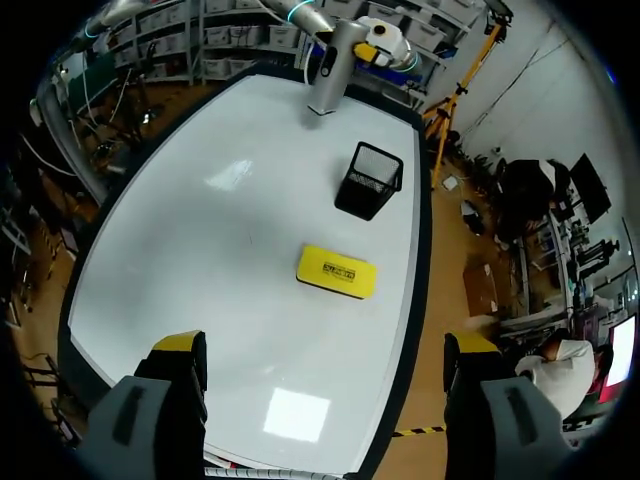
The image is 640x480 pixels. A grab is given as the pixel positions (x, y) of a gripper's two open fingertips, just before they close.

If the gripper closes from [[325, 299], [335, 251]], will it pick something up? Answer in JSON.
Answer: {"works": true}

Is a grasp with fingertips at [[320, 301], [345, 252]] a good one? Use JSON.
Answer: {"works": true}

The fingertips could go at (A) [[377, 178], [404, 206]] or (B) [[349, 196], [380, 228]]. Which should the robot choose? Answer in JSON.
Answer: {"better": "A", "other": "misses"}

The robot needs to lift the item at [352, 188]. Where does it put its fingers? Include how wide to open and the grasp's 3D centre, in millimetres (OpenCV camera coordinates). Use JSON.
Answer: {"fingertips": [[340, 177], [395, 197]], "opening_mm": 90, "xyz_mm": [66, -85, 301]}

